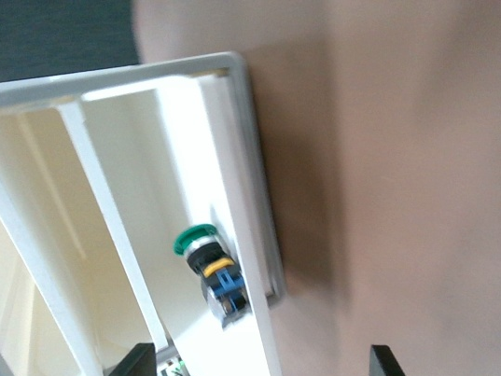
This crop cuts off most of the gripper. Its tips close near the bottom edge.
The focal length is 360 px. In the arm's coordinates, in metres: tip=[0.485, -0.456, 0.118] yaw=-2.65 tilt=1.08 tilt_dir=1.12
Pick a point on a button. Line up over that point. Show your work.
Button: at (213, 266)
Where the gripper would land: (436, 261)
Gap right in the image ≈ -0.171 m
Gap up in the image ≈ -0.090 m
Image right, in the arm's axes = (cos(yaw), sin(yaw)) = (cos(-2.65), sin(-2.65)) = (-0.882, -0.472)
Image up, in the arm's axes = (-sin(yaw), cos(yaw)) = (0.472, -0.882)
Move = gap right × image right + gap up × image up = -0.171 × (-0.882, -0.472) + (-0.090) × (0.472, -0.882) = (0.108, 0.160) m
New position = tip + move = (0.485, -0.456) + (0.108, 0.160) = (0.593, -0.296) m
Length of the move = √(0.108² + 0.160²) = 0.193 m
Lined up before the move (within 0.02 m)? 0.193 ≥ 0.02, so no
